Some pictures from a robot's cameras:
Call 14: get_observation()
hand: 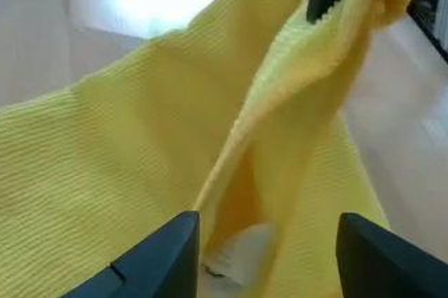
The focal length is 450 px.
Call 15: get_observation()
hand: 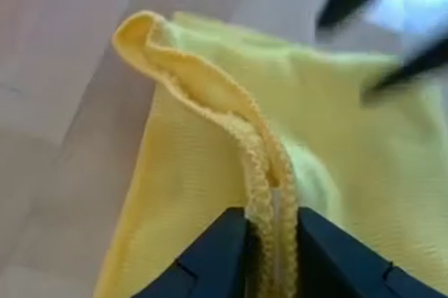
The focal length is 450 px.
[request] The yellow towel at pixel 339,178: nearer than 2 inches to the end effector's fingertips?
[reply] No
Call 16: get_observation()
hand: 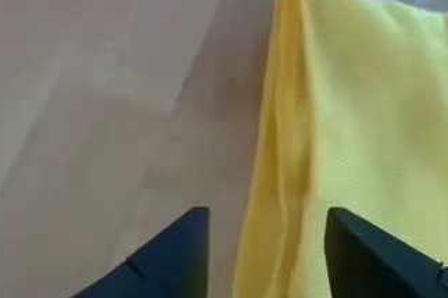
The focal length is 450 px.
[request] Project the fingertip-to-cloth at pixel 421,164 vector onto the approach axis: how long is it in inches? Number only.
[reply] 3
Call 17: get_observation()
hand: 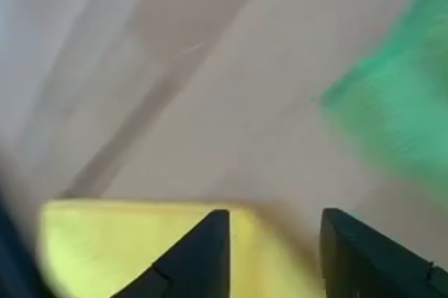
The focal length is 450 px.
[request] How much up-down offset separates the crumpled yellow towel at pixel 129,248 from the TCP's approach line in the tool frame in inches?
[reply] down by 3
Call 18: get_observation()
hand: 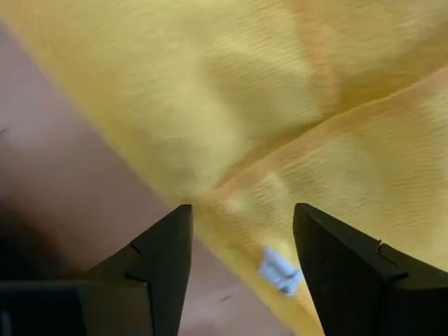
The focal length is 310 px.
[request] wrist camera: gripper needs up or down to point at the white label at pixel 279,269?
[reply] down
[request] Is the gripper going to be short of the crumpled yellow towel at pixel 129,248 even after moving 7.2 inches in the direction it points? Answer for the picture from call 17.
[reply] No
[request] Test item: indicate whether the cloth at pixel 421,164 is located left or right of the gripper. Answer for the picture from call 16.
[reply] right
